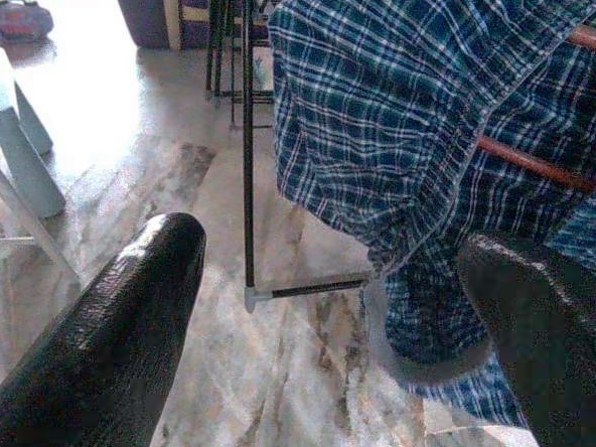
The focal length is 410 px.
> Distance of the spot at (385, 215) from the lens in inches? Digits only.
10.9
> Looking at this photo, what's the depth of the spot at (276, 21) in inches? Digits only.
10.4
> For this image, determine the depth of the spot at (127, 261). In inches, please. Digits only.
2.9
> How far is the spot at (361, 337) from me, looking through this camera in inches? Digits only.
34.0
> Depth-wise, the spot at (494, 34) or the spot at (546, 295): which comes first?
spot at (546, 295)
